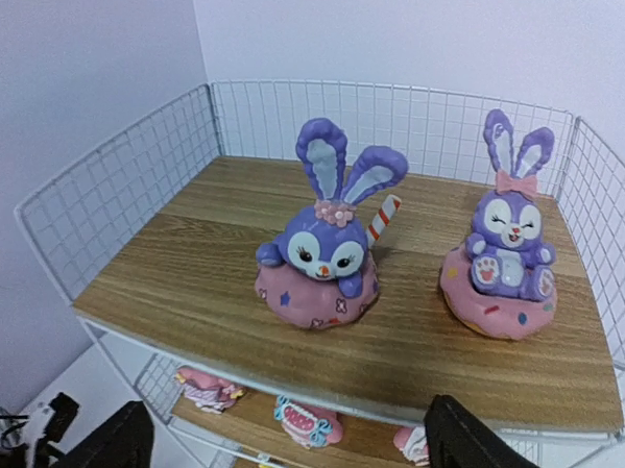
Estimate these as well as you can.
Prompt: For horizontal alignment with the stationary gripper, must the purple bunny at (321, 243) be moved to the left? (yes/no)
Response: yes

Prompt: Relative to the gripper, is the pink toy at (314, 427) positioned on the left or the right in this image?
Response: right

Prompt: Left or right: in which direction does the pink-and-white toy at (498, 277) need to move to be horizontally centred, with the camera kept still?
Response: left

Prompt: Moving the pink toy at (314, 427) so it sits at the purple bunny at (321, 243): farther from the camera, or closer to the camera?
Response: closer

